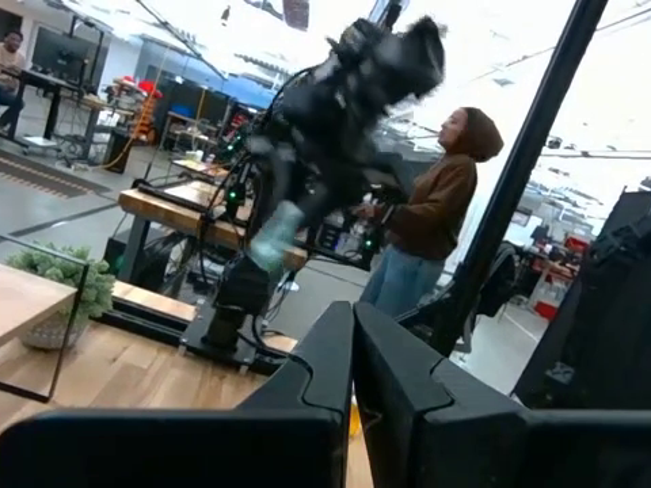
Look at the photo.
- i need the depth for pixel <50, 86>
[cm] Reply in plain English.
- The camera sees pixel <50, 86> at a depth of 470.8 cm.
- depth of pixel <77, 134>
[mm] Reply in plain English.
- The distance from the camera to pixel <77, 134> is 4938 mm.
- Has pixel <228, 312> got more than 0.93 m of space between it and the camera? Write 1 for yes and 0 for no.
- 0
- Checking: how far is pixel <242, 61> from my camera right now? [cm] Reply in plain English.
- Seen from the camera, pixel <242, 61> lies at a depth of 487.3 cm.
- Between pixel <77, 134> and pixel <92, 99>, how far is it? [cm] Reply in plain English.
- The segment joining pixel <92, 99> and pixel <77, 134> has a length of 46.3 cm.
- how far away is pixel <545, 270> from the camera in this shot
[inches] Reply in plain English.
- The camera sees pixel <545, 270> at a depth of 185.0 in.
